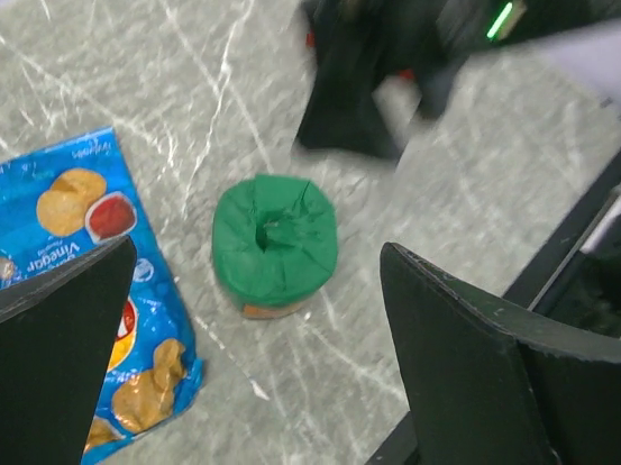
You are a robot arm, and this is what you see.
Prompt: What width must the gripper clear to close on the dark green paper towel roll? Reply in plain English.
Response: 104 millimetres or so.

Prompt: Find the distance between the blue chip bag and the camera. Reply in plain English.
Response: About 457 millimetres from the camera.

